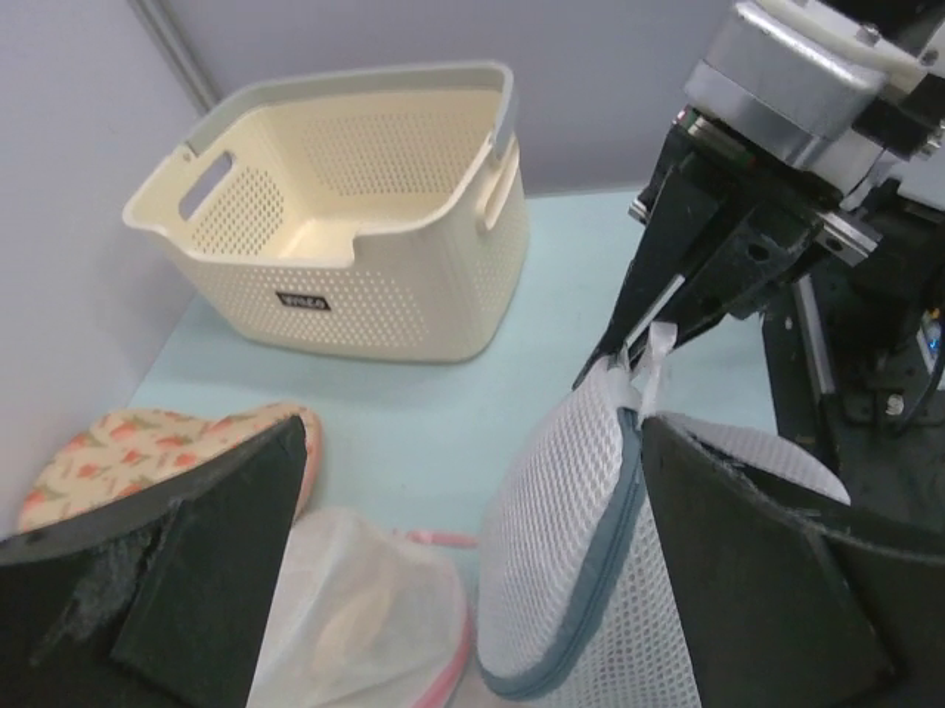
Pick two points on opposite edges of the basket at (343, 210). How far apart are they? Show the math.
Physical span ≈ 32.3 cm
Opposite edges: (318, 78), (333, 354)
Apparent span = √((333 − 318)² + (354 − 78)²) = 276 px
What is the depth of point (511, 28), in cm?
65.8
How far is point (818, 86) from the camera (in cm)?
13.8
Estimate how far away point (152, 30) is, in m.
0.70
